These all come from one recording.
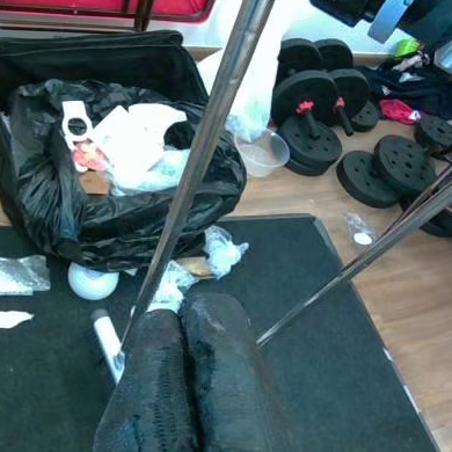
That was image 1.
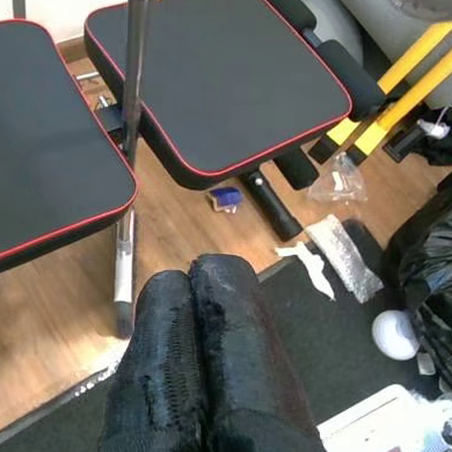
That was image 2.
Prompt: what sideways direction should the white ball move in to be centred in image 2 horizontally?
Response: left

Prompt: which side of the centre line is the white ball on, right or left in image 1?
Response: left

